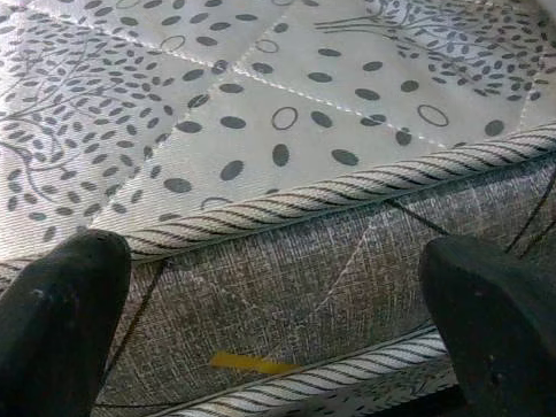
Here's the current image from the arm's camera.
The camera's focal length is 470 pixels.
Q1. Work out how far the spot at (x=107, y=33) is from the camera's viewpoint. I need it in inches. Roughly is fine. Digits only.
A1. 7

Q2. Could you estimate how far the spot at (x=507, y=270) is from the camera? I need it in inches. Roughly is fine. Digits only.
A2. 3

Q3. Check whether the distance from the camera to the spot at (x=401, y=24) exceeds 4 inches.
A3. yes

Q4. Compute the depth of the spot at (x=504, y=187) in camera coordinates. I need it in inches. Roughly is fine. Digits only.
A4. 6

Q5. Tell me the distance from the camera to the spot at (x=197, y=350). I need it in inches. Roughly is fine. Digits only.
A5. 5

